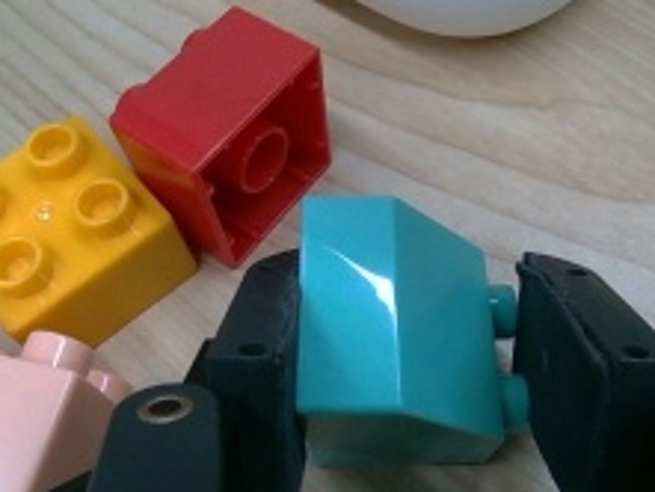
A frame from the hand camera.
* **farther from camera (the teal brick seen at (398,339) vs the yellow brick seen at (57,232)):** the yellow brick
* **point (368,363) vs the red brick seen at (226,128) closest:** point (368,363)
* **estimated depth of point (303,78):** 113 mm
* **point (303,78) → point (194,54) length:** 19 mm
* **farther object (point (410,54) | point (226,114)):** point (410,54)
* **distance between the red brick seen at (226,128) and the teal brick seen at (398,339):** 46 mm
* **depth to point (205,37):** 112 mm
